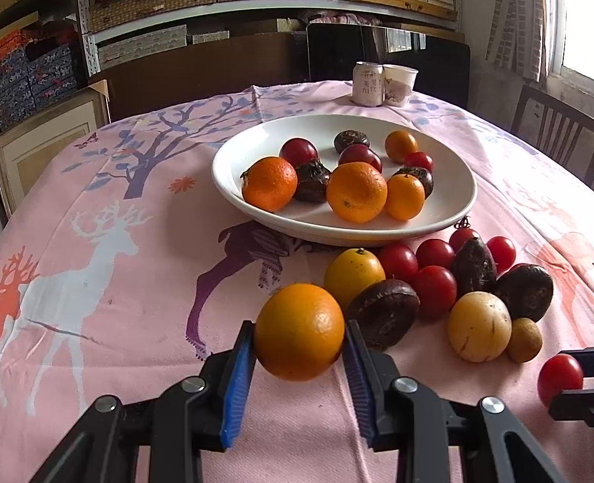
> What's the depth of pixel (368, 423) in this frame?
2.7 inches
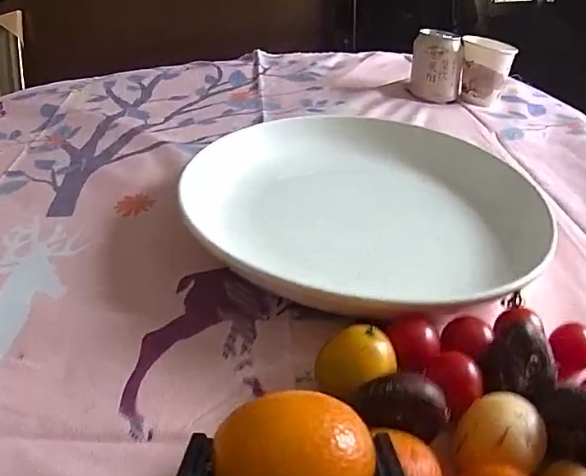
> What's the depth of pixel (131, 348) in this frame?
10.0 inches
